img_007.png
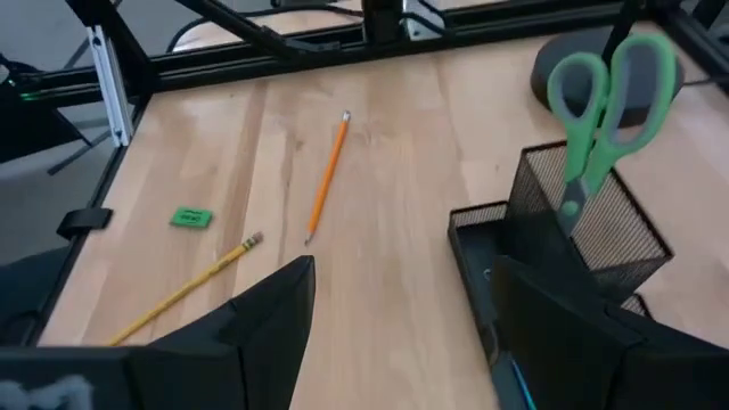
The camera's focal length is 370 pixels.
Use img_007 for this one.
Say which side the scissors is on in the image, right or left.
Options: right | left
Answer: right
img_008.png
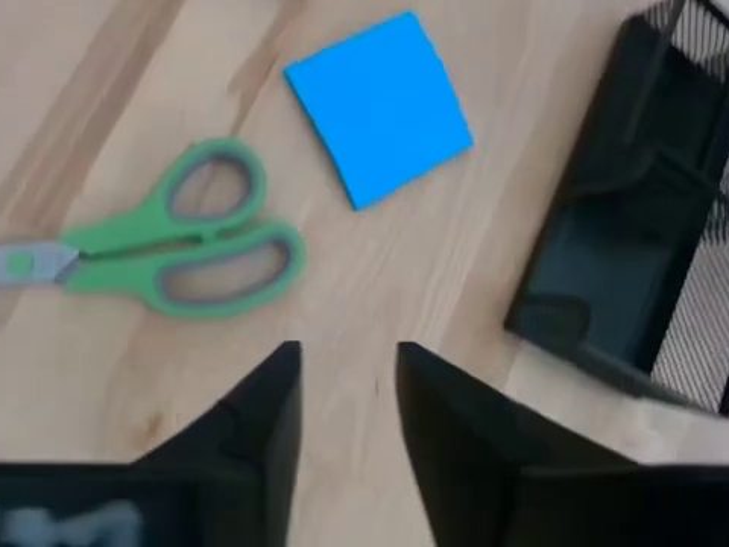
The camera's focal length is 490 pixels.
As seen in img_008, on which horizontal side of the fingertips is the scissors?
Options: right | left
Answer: left
